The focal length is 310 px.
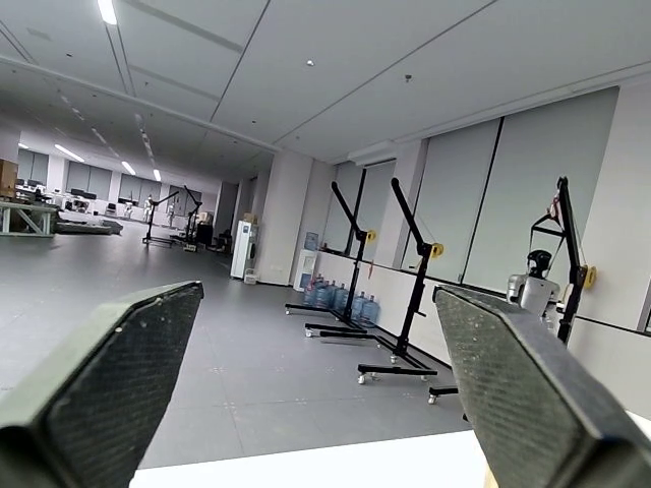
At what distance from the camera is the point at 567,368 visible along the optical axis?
5.5cm

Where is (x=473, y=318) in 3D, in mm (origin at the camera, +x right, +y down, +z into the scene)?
(37, 13, 78)

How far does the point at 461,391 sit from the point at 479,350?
17 mm

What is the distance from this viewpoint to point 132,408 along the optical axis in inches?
2.54

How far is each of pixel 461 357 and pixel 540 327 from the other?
25 mm

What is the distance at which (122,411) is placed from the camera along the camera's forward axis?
6.1 centimetres

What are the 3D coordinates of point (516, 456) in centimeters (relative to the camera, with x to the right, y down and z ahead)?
(3.7, 3.7, 6.0)

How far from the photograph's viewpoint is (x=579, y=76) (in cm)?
211.8

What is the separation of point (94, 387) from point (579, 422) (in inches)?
3.10

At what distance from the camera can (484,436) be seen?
0.236ft

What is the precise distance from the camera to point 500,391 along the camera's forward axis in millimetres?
66

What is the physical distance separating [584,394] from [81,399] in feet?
0.268

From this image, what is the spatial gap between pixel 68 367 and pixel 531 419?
8.1 centimetres

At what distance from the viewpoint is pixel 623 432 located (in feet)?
0.143

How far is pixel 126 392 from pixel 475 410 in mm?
79

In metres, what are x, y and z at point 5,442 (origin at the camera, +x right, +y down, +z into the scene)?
(-0.044, 0.024, 0.041)

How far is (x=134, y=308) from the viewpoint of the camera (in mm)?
69

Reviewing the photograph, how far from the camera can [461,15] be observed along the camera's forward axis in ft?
6.114
